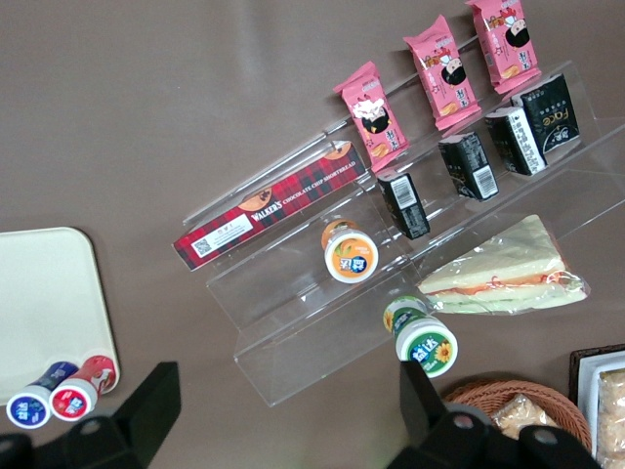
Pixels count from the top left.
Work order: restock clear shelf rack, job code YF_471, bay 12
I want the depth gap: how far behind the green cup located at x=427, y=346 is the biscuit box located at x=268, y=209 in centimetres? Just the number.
8.4
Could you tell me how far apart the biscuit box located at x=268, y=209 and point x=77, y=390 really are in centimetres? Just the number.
36.2
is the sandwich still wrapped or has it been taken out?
The sandwich is still wrapped in clear plastic.
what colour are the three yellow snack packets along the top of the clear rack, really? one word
Pink
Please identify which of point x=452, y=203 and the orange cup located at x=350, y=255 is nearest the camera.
orange cup located at x=350, y=255
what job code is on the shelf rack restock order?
The job code is YF_471.
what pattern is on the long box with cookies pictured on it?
It has a red and black plaid pattern.
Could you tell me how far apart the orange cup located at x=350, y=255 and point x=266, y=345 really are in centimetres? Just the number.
15.1
